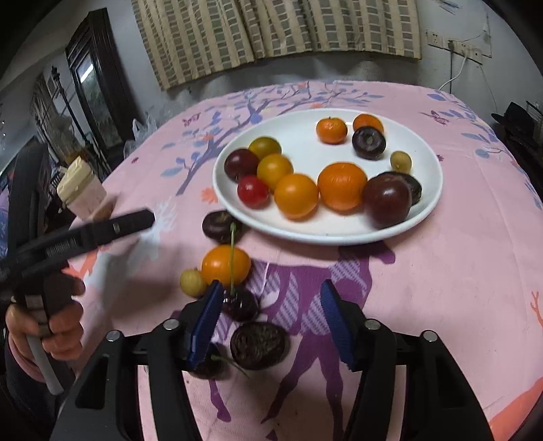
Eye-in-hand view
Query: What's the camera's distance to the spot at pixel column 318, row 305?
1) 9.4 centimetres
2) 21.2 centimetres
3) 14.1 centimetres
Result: 3)
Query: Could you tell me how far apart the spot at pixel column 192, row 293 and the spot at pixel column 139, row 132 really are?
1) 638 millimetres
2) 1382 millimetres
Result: 2)
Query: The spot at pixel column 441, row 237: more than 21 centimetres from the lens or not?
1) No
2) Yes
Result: 1)
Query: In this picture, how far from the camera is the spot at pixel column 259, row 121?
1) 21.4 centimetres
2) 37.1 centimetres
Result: 2)
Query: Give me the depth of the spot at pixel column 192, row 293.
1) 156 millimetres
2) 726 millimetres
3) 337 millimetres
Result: 1)
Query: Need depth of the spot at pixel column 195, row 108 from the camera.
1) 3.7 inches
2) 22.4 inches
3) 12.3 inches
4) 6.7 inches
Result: 2)
